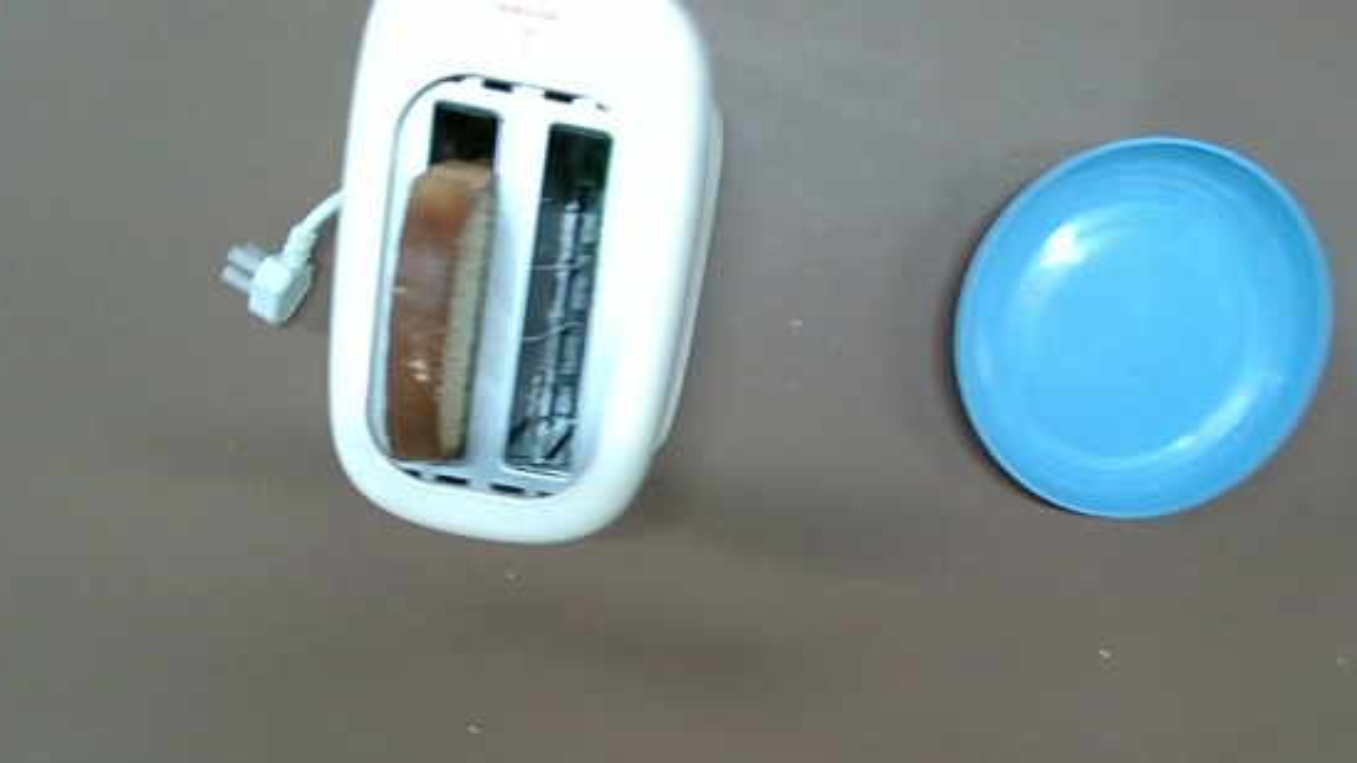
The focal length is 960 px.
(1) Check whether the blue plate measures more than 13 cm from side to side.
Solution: Yes.
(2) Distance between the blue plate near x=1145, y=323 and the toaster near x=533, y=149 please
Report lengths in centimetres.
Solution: ~34.2 cm.
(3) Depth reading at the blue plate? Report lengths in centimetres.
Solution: ~51.8 cm.
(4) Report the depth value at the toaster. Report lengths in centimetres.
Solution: ~35.1 cm.
